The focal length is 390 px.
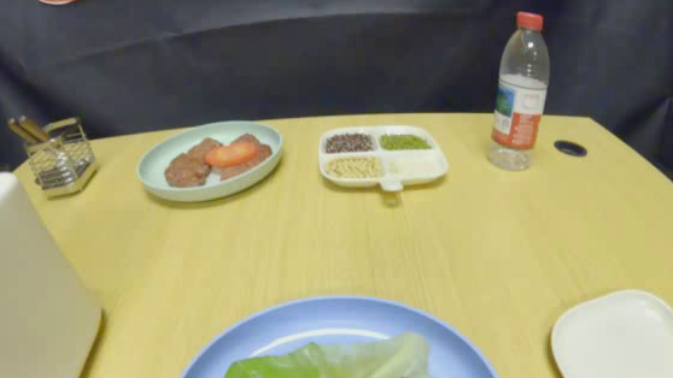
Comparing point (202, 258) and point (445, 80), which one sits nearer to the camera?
point (202, 258)

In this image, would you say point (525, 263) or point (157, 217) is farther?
point (157, 217)

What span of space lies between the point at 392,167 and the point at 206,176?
0.777 feet

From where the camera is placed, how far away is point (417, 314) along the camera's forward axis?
0.238 meters

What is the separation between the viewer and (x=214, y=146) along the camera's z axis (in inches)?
21.76

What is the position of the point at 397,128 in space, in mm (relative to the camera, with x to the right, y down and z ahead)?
(92, -106, 577)

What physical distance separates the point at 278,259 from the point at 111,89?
645 mm

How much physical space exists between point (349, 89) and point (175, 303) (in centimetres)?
60.4

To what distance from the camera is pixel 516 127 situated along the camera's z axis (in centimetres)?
44.1

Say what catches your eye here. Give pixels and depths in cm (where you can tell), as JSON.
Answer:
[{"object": "water bottle", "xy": [520, 93]}, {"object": "small wire holder", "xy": [60, 154]}, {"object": "white square tray", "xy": [626, 361]}, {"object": "blue plate", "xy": [461, 367], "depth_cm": 20.9}]

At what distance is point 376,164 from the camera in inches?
18.88

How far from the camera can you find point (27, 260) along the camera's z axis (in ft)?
0.612

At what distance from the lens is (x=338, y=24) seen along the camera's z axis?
69.2 cm

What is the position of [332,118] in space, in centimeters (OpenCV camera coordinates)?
(-0.6, -14.3, 67.8)

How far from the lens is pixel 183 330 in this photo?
0.270 metres

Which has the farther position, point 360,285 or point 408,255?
point 408,255

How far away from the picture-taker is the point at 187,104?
2.458 feet

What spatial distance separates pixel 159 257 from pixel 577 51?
92.4cm
